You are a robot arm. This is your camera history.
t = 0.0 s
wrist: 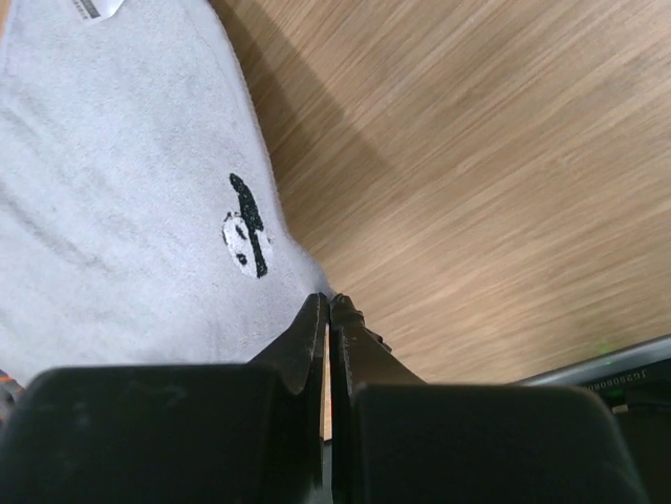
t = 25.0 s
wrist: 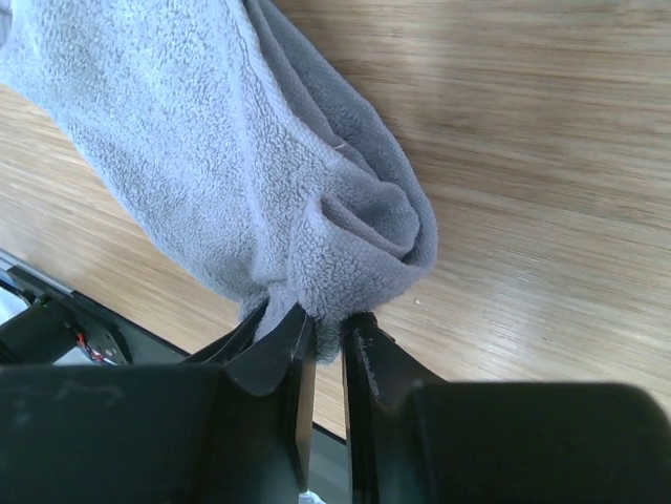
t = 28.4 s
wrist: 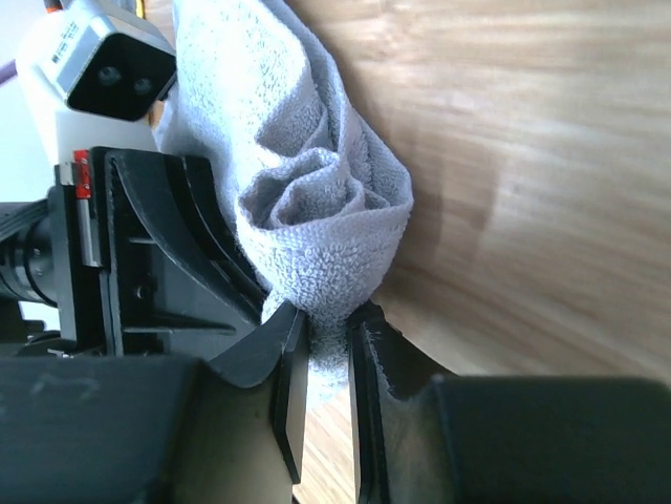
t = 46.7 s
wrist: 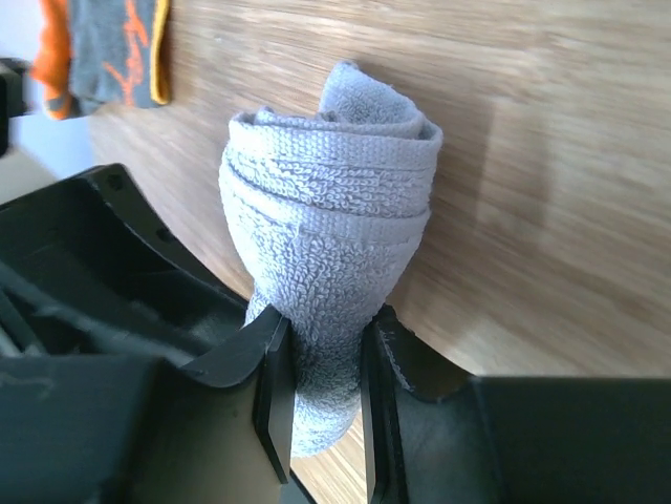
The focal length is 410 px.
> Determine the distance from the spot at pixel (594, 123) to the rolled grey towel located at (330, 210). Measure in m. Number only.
0.063
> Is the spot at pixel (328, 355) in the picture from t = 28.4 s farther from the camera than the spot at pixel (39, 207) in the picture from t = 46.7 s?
no
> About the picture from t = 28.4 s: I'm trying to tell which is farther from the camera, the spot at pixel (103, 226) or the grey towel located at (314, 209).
spot at pixel (103, 226)
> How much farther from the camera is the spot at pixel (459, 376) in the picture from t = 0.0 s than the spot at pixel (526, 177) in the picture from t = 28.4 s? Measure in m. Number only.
0.152
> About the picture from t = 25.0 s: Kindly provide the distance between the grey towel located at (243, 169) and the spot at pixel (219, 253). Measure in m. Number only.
0.046
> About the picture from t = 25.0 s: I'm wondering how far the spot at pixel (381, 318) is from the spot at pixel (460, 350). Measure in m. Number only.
0.035
